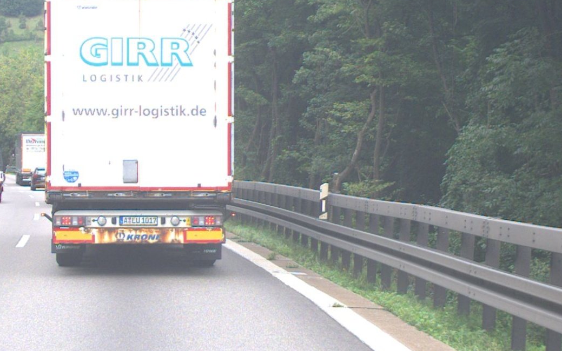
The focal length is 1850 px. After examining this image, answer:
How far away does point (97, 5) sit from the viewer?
2415 cm

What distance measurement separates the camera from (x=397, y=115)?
48.5m

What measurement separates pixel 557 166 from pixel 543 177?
112 inches

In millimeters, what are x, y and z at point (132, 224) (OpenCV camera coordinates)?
(-1950, 647, 24365)

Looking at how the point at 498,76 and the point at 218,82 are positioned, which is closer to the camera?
the point at 218,82

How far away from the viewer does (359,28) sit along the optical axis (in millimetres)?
54196

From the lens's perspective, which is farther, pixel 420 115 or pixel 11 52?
pixel 420 115

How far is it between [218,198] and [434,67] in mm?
23575

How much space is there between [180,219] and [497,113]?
673 inches

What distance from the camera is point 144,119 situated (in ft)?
79.4

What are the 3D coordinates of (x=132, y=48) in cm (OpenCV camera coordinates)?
(-194, -165, 2418)

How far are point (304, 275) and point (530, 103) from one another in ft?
28.7

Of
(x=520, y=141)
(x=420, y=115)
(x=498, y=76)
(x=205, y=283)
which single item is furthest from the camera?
(x=420, y=115)

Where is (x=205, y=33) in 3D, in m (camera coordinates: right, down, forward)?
(-0.98, -1.84, 24.25)

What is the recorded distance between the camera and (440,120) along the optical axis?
50.8 m

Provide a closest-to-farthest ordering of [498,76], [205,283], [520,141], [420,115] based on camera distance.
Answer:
[205,283] < [520,141] < [498,76] < [420,115]

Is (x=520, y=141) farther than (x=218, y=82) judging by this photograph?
Yes

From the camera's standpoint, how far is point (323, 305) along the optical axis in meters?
20.8

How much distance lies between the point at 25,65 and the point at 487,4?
1738cm

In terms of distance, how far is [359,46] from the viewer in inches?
2211

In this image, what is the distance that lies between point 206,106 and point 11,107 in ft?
8.33

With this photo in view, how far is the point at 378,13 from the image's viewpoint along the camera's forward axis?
48366 millimetres

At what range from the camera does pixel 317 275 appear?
1027 inches
